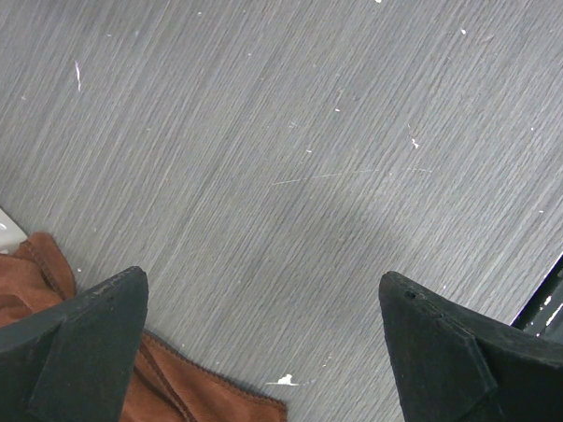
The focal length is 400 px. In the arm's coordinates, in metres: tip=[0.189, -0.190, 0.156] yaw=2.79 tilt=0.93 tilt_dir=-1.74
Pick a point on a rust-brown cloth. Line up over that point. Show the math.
Rust-brown cloth: pixel (188, 410)
Where the gripper would land: (312, 258)
Error right in the image ≈ -0.089 m
Error up in the image ≈ -0.111 m
Image right, in the arm's axes = (cos(yaw), sin(yaw)) = (cos(2.79), sin(2.79)) = (-0.939, 0.344)
Image up, in the arm's axes = (-sin(yaw), cos(yaw)) = (-0.344, -0.939)
Move = error right × image right + error up × image up = -0.089 × (-0.939, 0.344) + (-0.111) × (-0.344, -0.939) = (0.122, 0.074) m
Target = tip + move = (0.189, -0.190) + (0.122, 0.074) = (0.311, -0.116) m
Distance to move = √(0.122² + 0.074²) = 0.143 m
Lined up to begin with (within 0.02 m)? 0.143 ≥ 0.02, so no
